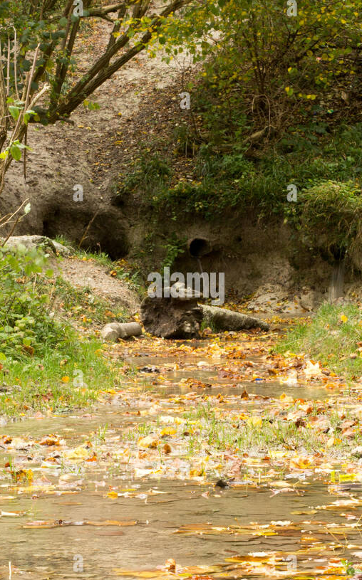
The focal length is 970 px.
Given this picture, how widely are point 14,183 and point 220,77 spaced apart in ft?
17.7

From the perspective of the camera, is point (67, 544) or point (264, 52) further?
point (264, 52)

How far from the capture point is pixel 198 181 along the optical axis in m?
21.9

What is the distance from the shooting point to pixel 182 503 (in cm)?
469

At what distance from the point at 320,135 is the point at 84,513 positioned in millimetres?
18333

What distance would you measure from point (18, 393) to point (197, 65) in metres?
19.0

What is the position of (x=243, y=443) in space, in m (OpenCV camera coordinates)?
(0.40, 0.99, 6.28)

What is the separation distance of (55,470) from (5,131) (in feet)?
21.0

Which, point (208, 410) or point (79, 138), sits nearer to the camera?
point (208, 410)

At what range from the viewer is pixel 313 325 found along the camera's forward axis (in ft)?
45.0

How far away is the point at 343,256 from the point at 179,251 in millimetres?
4125

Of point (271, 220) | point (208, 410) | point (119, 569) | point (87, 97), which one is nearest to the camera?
point (119, 569)

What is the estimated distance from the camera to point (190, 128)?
23802 mm

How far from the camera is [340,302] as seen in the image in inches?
702

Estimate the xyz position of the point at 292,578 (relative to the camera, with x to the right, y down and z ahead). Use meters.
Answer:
(0.39, 1.01, 3.36)

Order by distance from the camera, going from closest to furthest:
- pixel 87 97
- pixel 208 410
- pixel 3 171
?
pixel 208 410
pixel 3 171
pixel 87 97

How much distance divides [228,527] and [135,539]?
17.1 inches

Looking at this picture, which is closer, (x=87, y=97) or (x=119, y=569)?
(x=119, y=569)

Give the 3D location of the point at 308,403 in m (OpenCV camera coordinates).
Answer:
(1.11, 0.98, 8.38)

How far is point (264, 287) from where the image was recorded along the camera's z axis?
20643mm

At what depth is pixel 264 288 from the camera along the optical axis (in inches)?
812

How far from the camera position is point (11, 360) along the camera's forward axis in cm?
977

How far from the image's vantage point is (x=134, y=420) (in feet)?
25.0
